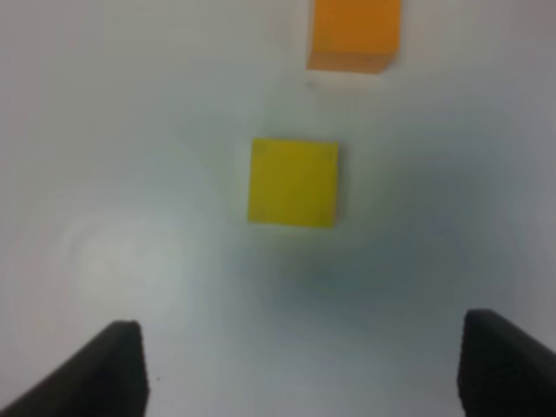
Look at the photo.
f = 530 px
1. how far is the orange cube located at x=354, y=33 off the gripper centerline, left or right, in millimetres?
Right: 38 mm
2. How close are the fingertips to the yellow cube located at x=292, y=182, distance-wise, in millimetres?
~132 mm
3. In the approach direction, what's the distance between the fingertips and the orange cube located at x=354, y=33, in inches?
~6.4 in
